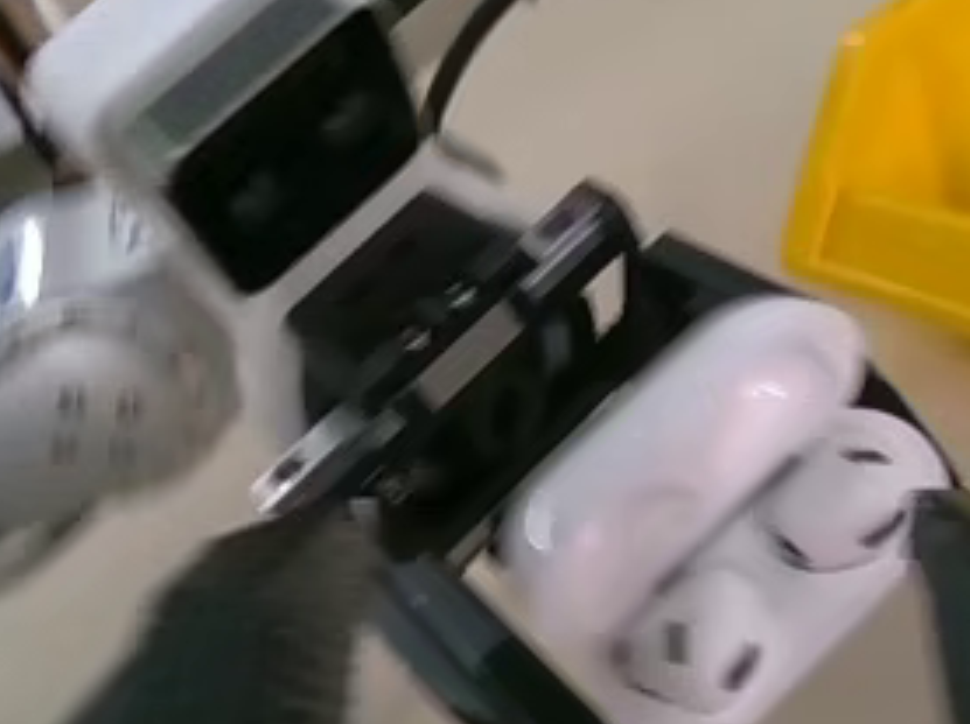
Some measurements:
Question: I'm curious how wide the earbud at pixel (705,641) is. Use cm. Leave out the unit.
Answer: 1.9

